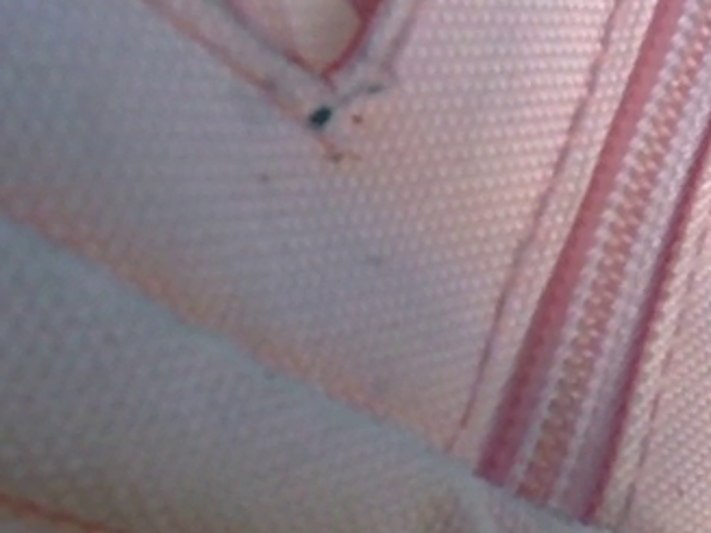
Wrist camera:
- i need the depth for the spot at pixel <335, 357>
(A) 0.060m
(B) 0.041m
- A
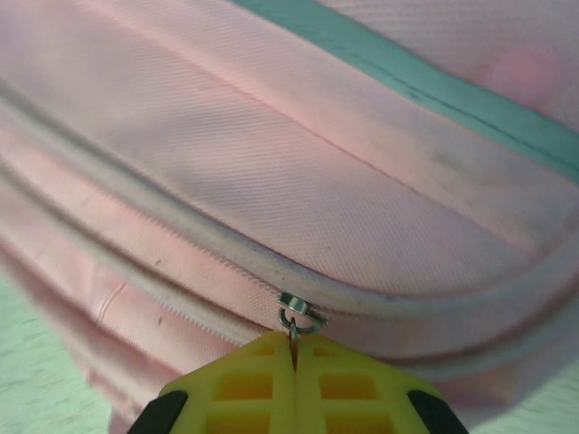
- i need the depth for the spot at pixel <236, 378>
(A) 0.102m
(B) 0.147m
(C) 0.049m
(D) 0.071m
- D
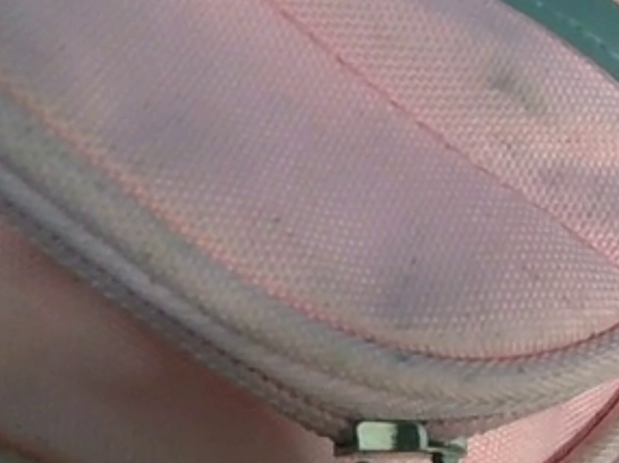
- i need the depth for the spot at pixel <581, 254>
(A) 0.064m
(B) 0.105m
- B
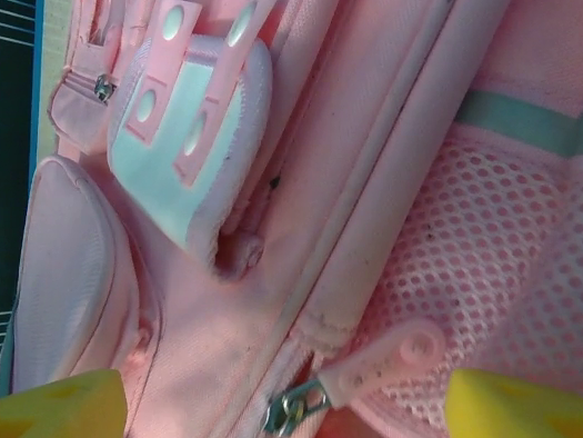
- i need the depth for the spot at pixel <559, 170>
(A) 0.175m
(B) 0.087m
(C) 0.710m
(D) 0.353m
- B
